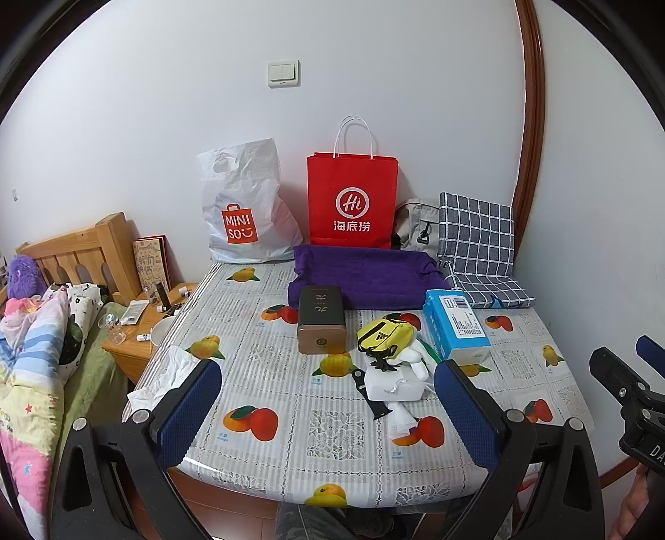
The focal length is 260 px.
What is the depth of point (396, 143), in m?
0.639
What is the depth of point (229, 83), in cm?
52.2
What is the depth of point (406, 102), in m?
0.563
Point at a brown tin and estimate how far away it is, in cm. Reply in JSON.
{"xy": [321, 324], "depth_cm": 41.2}
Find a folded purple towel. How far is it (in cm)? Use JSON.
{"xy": [366, 273], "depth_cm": 63.9}
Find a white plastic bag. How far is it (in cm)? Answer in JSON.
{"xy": [245, 207], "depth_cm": 54.7}
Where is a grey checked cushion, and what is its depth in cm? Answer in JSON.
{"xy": [477, 241], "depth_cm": 60.8}
